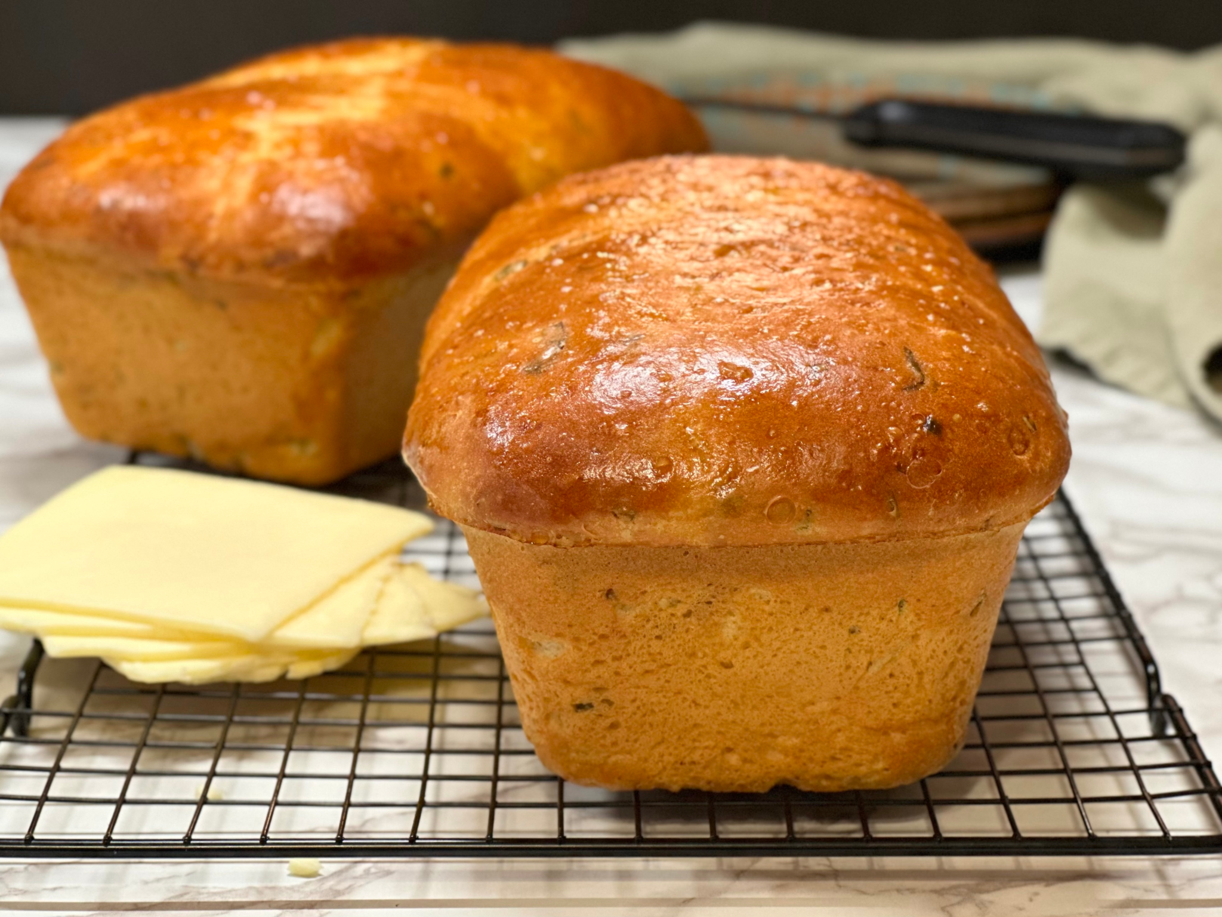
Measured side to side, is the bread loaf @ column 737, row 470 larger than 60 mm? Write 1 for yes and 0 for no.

1

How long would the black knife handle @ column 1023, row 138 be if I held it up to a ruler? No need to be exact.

120 mm.

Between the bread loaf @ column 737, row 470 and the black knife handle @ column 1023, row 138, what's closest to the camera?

The bread loaf.

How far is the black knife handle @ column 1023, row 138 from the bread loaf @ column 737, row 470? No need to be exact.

351 mm.

